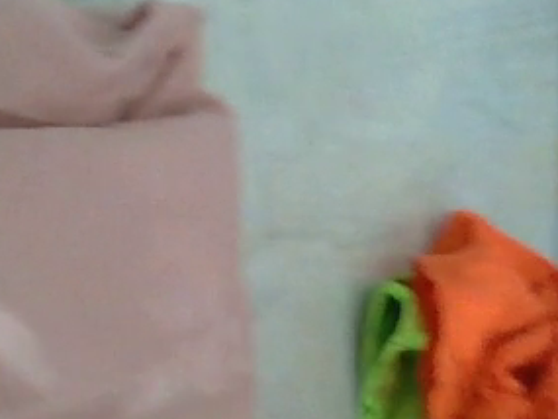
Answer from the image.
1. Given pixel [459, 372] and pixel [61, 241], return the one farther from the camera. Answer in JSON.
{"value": "pixel [459, 372]"}
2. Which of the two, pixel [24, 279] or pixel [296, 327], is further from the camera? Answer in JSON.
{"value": "pixel [296, 327]"}
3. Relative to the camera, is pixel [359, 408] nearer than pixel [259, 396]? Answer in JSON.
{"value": false}
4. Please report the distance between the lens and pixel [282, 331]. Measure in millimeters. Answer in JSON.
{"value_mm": 400}
